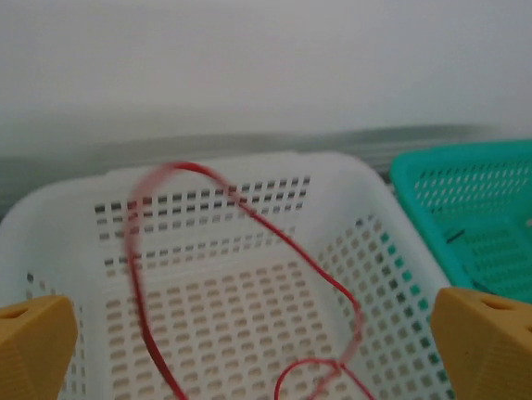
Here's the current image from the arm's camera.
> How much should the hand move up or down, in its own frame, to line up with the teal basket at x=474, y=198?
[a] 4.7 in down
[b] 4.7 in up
[a]
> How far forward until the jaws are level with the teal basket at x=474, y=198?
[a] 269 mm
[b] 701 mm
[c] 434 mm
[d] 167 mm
[a]
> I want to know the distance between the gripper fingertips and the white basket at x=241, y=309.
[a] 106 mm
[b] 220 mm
[b]
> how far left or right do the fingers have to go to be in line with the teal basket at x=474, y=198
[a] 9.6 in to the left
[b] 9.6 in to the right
[b]
